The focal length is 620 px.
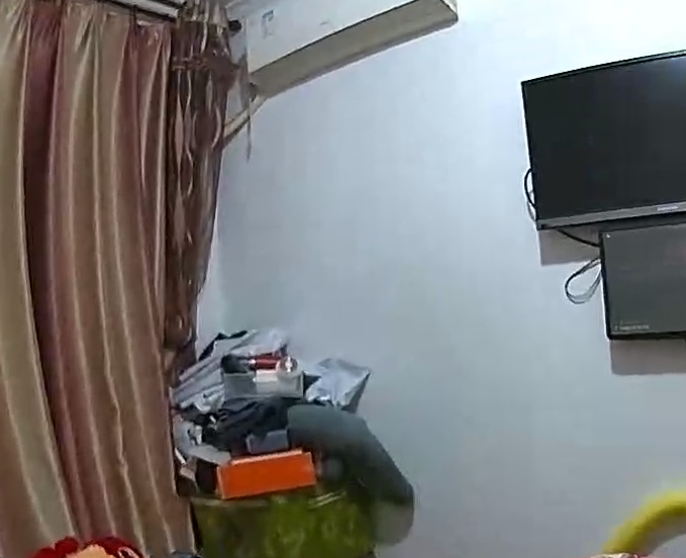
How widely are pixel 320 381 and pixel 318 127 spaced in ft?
2.89

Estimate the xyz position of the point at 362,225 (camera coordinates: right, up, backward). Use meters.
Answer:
(0.059, 0.171, -2.015)

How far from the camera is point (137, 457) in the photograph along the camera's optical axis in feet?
5.88

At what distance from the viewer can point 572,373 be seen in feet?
5.09

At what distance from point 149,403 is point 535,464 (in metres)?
1.19

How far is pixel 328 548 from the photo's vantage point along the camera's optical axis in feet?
5.66

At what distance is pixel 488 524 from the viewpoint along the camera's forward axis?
169.5 centimetres

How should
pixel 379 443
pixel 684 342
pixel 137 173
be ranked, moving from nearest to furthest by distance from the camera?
pixel 684 342 < pixel 379 443 < pixel 137 173

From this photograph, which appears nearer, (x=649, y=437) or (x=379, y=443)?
(x=649, y=437)

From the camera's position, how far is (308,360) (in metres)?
2.14

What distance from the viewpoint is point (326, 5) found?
198.2 centimetres

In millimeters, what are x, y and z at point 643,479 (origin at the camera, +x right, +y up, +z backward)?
(765, -507, -1407)

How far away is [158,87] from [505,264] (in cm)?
142.7

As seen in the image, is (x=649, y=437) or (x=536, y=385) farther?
(x=536, y=385)

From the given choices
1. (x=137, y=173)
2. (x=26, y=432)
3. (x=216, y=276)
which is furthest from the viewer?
(x=216, y=276)

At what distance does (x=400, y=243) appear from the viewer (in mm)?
1915

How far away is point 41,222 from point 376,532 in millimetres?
1468

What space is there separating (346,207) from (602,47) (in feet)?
3.13

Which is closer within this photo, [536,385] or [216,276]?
[536,385]

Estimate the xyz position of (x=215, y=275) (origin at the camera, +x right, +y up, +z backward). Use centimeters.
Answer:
(-50.7, 2.4, -245.2)

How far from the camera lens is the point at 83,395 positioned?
173.5 cm

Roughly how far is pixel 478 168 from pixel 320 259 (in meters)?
0.64

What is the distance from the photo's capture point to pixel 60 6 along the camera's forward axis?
1886 mm
